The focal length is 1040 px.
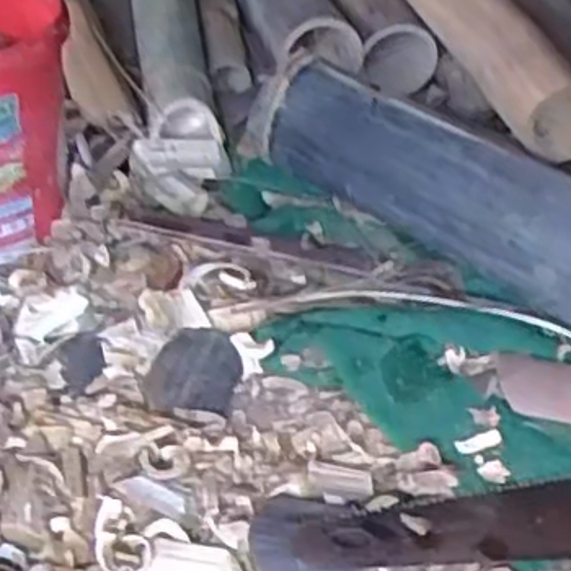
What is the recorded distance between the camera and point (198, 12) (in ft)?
2.75

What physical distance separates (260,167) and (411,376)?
0.22m

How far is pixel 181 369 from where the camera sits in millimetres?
556

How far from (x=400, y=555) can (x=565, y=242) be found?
218mm

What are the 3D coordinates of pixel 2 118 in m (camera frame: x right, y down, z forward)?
(-0.152, -0.090, 0.558)

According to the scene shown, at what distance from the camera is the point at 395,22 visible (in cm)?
80.1

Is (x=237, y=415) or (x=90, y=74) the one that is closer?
(x=237, y=415)

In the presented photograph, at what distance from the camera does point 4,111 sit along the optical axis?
21.87 inches

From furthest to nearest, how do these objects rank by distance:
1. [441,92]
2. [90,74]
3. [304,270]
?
[441,92], [90,74], [304,270]

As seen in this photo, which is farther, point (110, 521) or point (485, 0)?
point (485, 0)

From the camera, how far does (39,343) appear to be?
1.877 feet

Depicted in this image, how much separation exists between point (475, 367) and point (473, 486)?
0.09 metres

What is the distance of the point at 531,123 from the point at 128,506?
1.149ft

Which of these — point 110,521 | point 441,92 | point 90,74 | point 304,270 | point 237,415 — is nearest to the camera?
point 110,521

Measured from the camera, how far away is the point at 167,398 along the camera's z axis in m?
0.55

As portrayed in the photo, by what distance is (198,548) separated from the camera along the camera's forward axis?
18.78 inches

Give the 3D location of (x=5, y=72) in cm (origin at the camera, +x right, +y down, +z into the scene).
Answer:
(-14.6, -11.1, 54.3)

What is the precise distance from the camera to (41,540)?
0.48m

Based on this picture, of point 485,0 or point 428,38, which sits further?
point 428,38

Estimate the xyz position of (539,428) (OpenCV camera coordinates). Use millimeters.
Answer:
(132, 75, 549)

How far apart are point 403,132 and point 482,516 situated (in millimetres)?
252

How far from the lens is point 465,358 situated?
581 mm

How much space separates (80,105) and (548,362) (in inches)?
14.44
